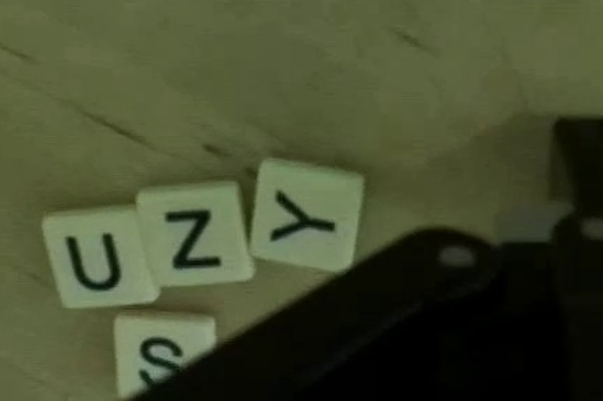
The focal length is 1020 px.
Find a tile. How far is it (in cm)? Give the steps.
Pixel: (89, 237)
Edge pixels: (87, 209), (111, 305)
Size in pixels = √((111 − 87)² + (305 − 209)²) = 99 px
True size ≈ 1.9 cm
Depth = focal length × true size / size in pixels = 1020 × 1.9 / 99 = 19.6 cm
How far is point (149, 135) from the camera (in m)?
0.183
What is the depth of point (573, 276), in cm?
11.5
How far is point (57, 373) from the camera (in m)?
0.201
